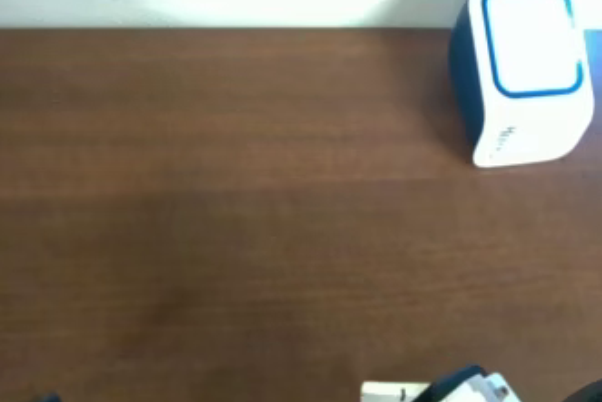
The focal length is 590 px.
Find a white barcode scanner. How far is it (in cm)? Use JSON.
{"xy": [519, 68], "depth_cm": 44.1}
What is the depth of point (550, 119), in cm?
44.0
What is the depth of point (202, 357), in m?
0.388
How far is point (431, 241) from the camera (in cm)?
45.0
